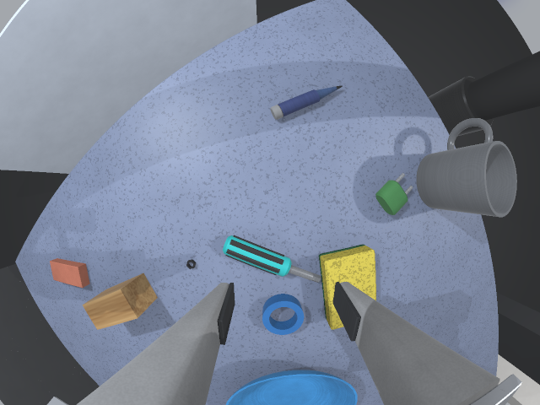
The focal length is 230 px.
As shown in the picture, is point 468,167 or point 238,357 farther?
point 238,357

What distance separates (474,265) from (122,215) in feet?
1.741

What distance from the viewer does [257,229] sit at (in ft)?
0.808

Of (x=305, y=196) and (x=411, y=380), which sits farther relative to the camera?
(x=305, y=196)

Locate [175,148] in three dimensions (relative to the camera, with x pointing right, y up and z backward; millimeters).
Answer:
(-107, 61, -239)

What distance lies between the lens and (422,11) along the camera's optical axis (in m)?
1.094

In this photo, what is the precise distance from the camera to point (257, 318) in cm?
25.2

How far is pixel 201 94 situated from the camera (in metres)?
0.236

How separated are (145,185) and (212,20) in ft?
1.603

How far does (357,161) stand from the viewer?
0.803 ft

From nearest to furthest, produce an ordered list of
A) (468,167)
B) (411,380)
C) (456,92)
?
1. (411,380)
2. (468,167)
3. (456,92)

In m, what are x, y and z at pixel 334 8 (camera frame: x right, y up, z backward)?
(0.092, 0.277, -0.232)

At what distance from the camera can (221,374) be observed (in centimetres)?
25.7

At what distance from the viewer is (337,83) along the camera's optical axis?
0.239m

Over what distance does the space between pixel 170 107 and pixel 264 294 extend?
24.7 centimetres

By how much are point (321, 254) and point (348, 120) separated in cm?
15.7

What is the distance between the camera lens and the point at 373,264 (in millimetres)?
222
